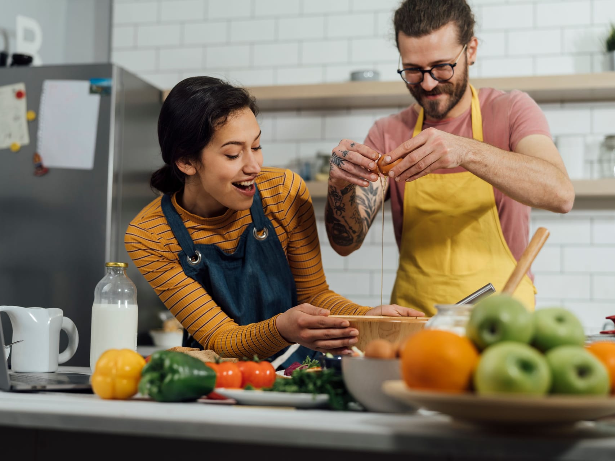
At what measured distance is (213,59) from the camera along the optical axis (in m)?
3.69

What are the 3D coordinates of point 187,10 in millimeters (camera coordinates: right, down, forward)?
(-649, -1195, 3739)

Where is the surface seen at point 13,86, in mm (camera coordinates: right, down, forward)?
(-1364, -666, 3209)

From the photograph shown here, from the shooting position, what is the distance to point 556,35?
10.7 ft

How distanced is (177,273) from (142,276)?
158 centimetres

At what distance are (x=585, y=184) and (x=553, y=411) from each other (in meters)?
2.50

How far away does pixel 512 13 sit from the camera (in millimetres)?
3326

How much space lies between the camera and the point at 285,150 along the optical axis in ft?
11.7

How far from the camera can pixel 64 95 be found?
3142mm

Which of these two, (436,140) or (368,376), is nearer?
(368,376)

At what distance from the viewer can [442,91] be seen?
6.53 ft

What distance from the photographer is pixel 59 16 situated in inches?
155

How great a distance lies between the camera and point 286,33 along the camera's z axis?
3604 millimetres

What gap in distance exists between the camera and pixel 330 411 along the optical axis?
3.28ft

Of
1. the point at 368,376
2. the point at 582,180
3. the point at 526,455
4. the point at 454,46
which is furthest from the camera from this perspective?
the point at 582,180

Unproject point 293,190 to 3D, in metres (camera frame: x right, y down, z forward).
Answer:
(-0.04, -0.11, 1.91)

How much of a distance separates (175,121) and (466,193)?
0.88m

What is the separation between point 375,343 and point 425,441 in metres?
0.20

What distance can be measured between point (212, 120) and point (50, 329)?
637 mm

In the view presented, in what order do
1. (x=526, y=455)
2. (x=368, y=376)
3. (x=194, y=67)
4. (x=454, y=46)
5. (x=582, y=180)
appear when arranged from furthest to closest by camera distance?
(x=194, y=67)
(x=582, y=180)
(x=454, y=46)
(x=368, y=376)
(x=526, y=455)

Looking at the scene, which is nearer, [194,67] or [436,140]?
[436,140]

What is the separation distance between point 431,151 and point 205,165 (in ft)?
1.91

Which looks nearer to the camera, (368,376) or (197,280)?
(368,376)
